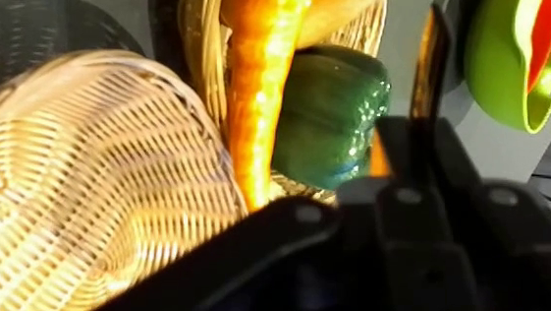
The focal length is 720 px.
Operator: whats closer to the camera the spot at [63, 84] or the carrot at [265, 43]
Robot: the spot at [63, 84]
Operator: distance from camera to the empty wicker basket at [58, 202] in inches?
Robot: about 14 in
Operator: Give me the depth of the spot at [426, 11]. In inches, please.
Robot: about 27 in
Operator: Depth to the spot at [245, 33], please. In inches, please.
Robot: about 13 in
Operator: Give me the depth of the spot at [30, 167]. In inches, please.
Robot: about 13 in
Operator: Estimate the distance between the camera and the spot at [237, 71]. In inches, please.
Robot: about 13 in
